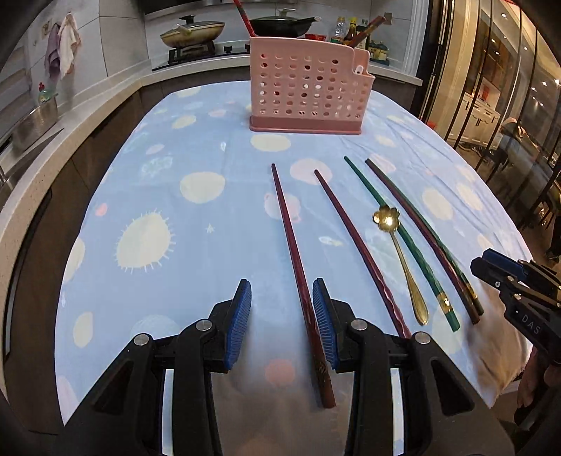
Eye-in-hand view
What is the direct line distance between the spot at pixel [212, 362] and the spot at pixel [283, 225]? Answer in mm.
Roughly 139 millimeters
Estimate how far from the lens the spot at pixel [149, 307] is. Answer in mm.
Roughly 135 millimeters
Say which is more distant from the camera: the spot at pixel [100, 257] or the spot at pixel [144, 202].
The spot at pixel [144, 202]
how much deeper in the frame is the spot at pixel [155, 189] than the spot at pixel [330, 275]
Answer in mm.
Roughly 51 millimeters
